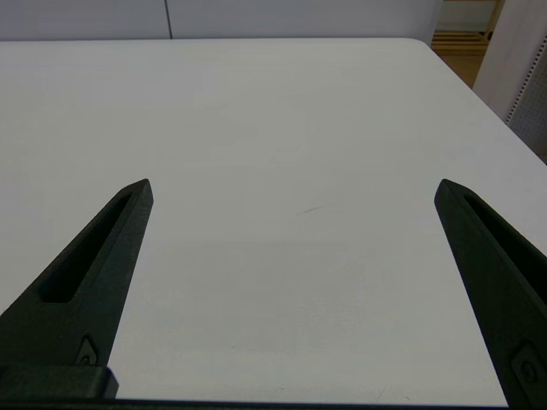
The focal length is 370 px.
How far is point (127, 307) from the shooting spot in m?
0.244

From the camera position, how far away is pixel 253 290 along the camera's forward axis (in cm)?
26.3

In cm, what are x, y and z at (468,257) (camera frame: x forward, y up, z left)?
(11.9, -1.6, -6.0)

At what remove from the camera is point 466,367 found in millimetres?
232

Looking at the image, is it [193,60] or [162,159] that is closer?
[162,159]

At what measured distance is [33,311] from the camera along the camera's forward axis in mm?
72

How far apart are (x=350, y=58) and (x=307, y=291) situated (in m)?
0.439

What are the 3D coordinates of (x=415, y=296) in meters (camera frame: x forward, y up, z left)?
(0.267, -0.065, -0.100)

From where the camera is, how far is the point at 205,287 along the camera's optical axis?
26.1 cm

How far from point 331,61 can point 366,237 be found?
0.363 meters

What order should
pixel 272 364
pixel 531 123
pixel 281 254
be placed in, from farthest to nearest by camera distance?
pixel 531 123 > pixel 281 254 > pixel 272 364

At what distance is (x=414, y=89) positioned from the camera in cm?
51.5

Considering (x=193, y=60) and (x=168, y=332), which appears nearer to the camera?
(x=168, y=332)

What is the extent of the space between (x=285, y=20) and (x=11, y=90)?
44.8 cm

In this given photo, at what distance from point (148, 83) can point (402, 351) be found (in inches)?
17.79

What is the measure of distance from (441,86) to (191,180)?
0.384 meters

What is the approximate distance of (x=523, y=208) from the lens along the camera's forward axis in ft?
1.139

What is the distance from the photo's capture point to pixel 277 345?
0.766 feet

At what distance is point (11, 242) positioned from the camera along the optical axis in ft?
0.906

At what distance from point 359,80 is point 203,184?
301 millimetres

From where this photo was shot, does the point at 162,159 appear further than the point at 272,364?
Yes

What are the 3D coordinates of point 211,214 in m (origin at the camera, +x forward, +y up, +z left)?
(0.316, -0.008, 0.054)

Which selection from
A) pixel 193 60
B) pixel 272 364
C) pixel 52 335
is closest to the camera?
pixel 52 335
